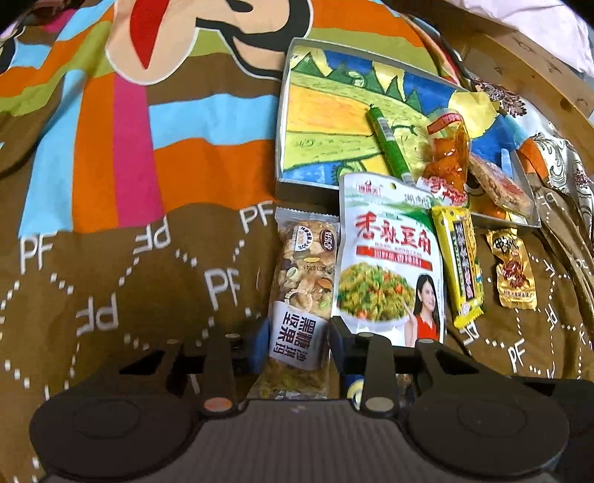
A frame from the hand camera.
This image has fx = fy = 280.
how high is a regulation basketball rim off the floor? A regulation basketball rim is 3.05 m (10 ft) above the floor.
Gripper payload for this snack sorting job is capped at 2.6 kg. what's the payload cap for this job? 2.6 kg
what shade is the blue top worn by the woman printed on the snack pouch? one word Red
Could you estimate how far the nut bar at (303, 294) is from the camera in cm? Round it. 15 centimeters
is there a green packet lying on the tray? Yes, a slim green one.
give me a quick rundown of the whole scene A black two-jaw gripper is over a colourful patterned fabric, with a clear packet of nuts between its jaws. A white pouch with a food picture and a few smaller packets lie nearby. Behind them is a painted tray holding more snacks, with some wooden furniture at the top right.
